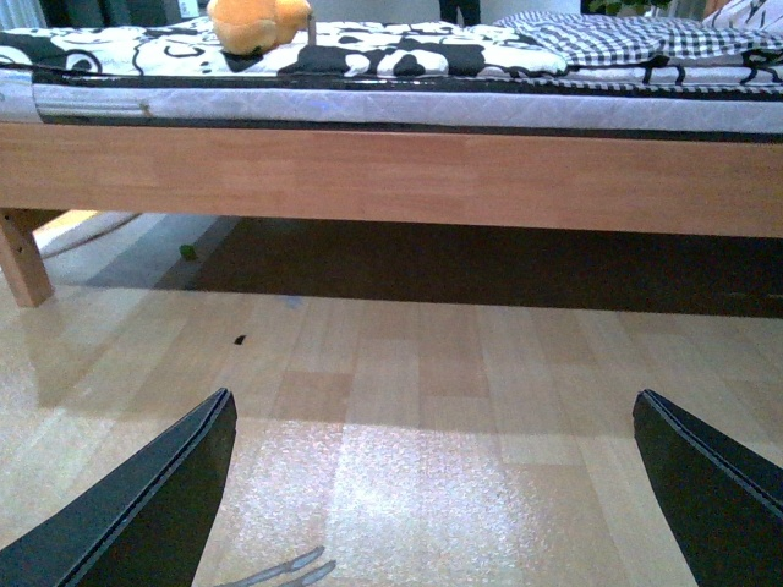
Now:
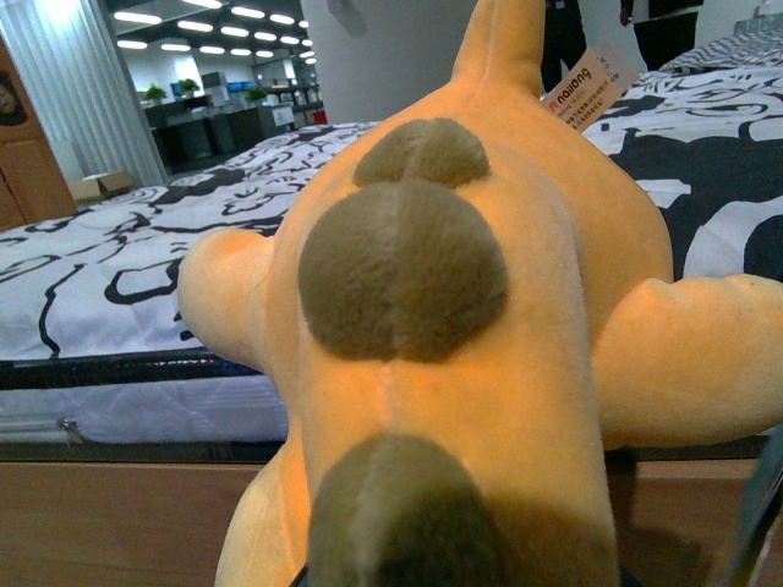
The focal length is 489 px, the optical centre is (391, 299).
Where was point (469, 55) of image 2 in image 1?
out of view
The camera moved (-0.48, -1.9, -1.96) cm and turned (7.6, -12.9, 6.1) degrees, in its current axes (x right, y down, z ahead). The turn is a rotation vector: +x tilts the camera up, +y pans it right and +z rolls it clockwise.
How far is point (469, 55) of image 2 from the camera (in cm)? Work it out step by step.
In image 1: out of view, so can't triangulate
Depth by eye ≈ 17.9 cm
